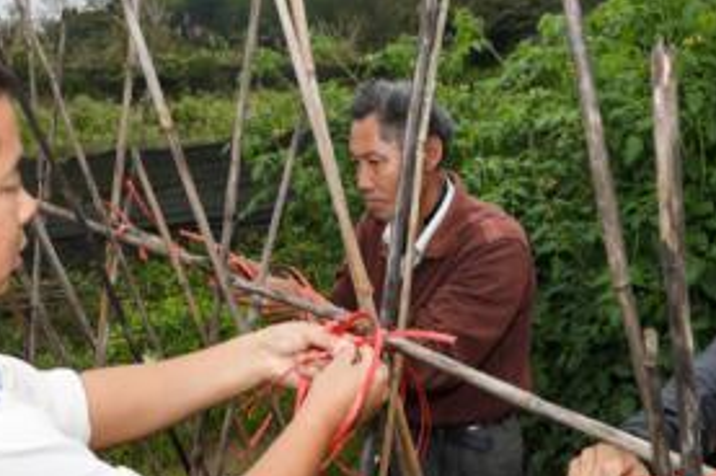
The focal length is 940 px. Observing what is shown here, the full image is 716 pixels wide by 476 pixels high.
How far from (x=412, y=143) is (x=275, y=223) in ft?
2.95

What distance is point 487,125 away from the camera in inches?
174

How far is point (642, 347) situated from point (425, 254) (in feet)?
5.26

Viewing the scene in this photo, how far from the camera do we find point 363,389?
4.97 feet

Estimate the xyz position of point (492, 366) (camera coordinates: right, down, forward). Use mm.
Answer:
(402, 382, 2763)

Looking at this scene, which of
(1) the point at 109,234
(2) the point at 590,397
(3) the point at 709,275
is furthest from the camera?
(2) the point at 590,397

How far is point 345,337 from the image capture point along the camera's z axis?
5.46 ft

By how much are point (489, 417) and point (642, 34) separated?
1.42 m

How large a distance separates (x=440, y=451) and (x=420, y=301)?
460 mm

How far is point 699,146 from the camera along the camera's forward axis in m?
3.08

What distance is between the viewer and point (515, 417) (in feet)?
9.12

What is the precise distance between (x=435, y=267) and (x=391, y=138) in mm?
402

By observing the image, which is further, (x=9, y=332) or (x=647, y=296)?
(x=9, y=332)

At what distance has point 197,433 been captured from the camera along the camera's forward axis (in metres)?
2.53

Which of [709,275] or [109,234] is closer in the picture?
[109,234]

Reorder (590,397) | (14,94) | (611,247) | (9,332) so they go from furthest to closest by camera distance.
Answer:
(9,332)
(590,397)
(14,94)
(611,247)

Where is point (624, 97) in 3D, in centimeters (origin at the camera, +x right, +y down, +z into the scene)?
(89, -47, 313)

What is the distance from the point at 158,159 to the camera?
401 inches

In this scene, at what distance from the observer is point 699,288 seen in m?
3.08

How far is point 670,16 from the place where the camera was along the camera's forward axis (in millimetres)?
3029

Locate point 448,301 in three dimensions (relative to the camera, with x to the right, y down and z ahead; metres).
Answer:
(0.26, 0.18, 2.63)

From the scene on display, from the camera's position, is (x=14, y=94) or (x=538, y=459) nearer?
(x=14, y=94)

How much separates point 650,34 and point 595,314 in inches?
41.8
